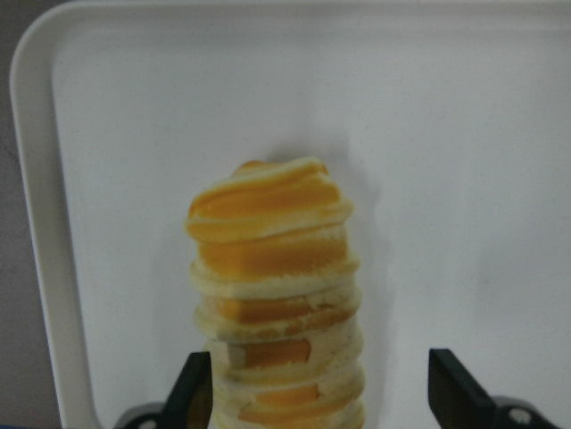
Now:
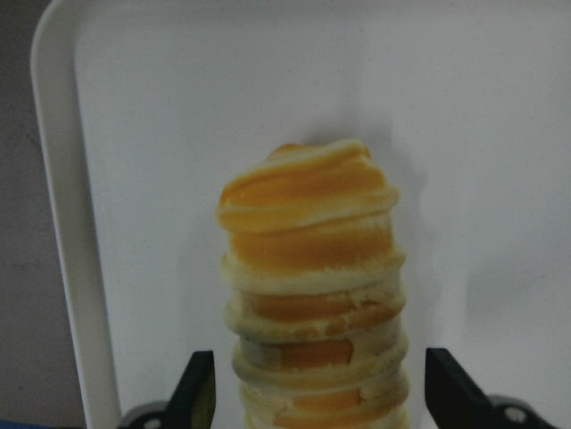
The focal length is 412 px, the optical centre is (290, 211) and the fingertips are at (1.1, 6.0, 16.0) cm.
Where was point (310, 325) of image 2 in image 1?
[271, 327]
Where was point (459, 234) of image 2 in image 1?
[410, 242]
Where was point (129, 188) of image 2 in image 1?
[104, 198]
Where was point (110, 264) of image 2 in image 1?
[85, 270]
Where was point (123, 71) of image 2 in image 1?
[99, 90]
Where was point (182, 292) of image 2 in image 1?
[154, 296]
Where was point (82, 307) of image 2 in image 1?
[57, 312]
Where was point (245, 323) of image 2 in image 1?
[212, 325]
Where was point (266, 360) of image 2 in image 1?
[231, 359]
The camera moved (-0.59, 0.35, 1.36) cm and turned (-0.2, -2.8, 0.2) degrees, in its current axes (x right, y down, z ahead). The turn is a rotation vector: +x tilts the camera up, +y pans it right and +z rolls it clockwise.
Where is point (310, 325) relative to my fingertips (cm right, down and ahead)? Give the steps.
In image 1: (271, 327)
Lens distortion: small
Corrected for the turn = (271, 327) rotated by (0.2, 2.8, -0.2) degrees = (292, 325)
Disparity in x = 292 − 310 = -18 px
Pixels from centre = 292 − 290 = 2 px
Depth = (focal length × move right − pixels from centre × move ahead) / disparity = (412 × (-0.59) − 2 × 1.36) / (-18) = (-243.08 − 2.72) / (-18) = -245.8 / (-18) = 13.7 cm
Right of the camera = (x − centre x) × depth / focal length = (310 − 290) × 13.7 / 412 = 0.7 cm
Down from the camera = (y − centre y) × depth / focal length = (325 − 211) × 13.7 / 412 = 3.8 cm
Offset = (right, down, depth) − fingertips = (0.7, 3.8, 13.7) − (1.1, 6.0, 16.0) = (-0.4, -2.2, -2.3) cm
Between the fingers? no
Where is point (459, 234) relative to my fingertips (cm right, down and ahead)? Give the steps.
In image 1: (410, 242)
Lens distortion: small
Corrected for the turn = (410, 242) rotated by (0.2, 2.8, -0.2) degrees = (432, 241)
Disparity in x = 432 − 459 = -27 px
Pixels from centre = 432 − 290 = 142 px
Depth = (focal length × move right − pixels from centre × move ahead) / disparity = (412 × (-0.59) − 142 × 1.36) / (-27) = (-243.08 − 193.12) / (-27) = -436.2 / (-27) = 16.2 cm
Right of the camera = (x − centre x) × depth / focal length = (459 − 290) × 16.2 / 412 = 6.6 cm
Down from the camera = (y − centre y) × depth / focal length = (234 − 211) × 16.2 / 412 = 0.9 cm
Offset = (right, down, depth) − fingertips = (6.6, 0.9, 16.2) − (1.1, 6.0, 16.0) = (5.5, -5.1, 0.2) cm
Between the fingers? no
